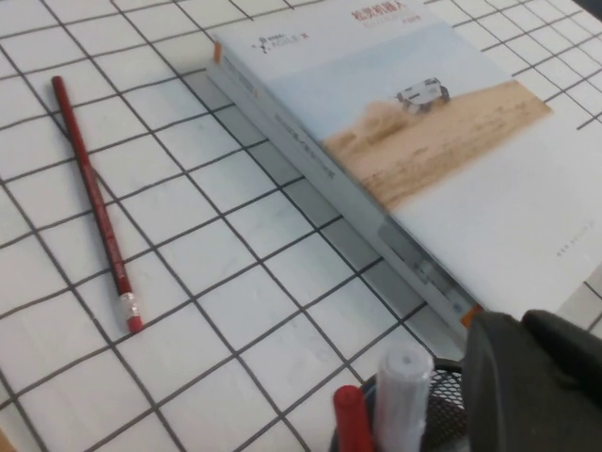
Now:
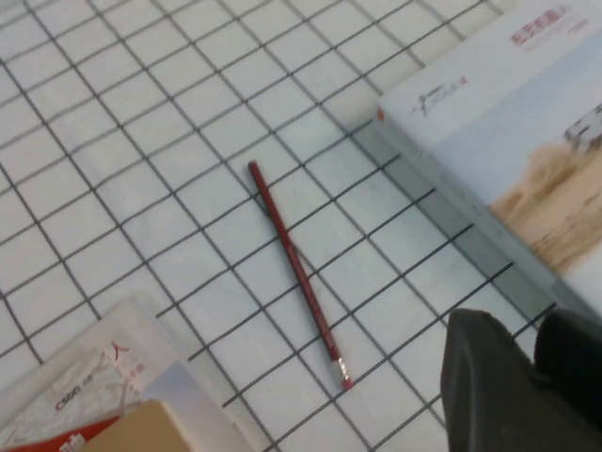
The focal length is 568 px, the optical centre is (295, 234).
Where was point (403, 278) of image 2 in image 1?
[224, 218]
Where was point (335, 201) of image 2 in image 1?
[153, 134]
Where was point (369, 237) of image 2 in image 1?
[188, 174]
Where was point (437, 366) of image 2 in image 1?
[252, 312]
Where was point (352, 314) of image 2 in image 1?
[155, 249]
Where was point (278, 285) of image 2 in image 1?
[64, 209]
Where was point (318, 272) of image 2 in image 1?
[119, 201]
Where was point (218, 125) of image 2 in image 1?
[24, 39]
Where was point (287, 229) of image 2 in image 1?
[88, 152]
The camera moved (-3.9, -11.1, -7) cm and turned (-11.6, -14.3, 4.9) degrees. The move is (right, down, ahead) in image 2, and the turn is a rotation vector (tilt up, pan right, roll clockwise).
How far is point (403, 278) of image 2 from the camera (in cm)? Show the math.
In image 1: (224, 218)
Lens distortion: small
Corrected for the turn = (224, 218) rotated by (11.6, 14.3, -4.9) degrees = (361, 100)
Parallax in y = 100 - 278 = -178 px
Pixels from centre = 100 - 234 = -134 px
Depth = (focal length · move down - pixels from centre · move ahead) / parallax = (568 · (-11.1) - (-134) · (-7)) / (-178) = (-6304.8 - 938) / (-178) = -7242.8 / (-178) = 40.7 cm
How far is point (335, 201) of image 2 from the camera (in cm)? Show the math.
In image 1: (153, 134)
Lens distortion: small
Corrected for the turn = (153, 134) rotated by (11.6, 14.3, -4.9) degrees = (281, 21)
Parallax in y = 21 - 201 = -180 px
Pixels from centre = 21 - 234 = -213 px
Depth = (focal length · move down - pixels from centre · move ahead) / parallax = (568 · (-11.1) - (-213) · (-7)) / (-180) = (-6304.8 - 1491) / (-180) = -7795.8 / (-180) = 43.3 cm
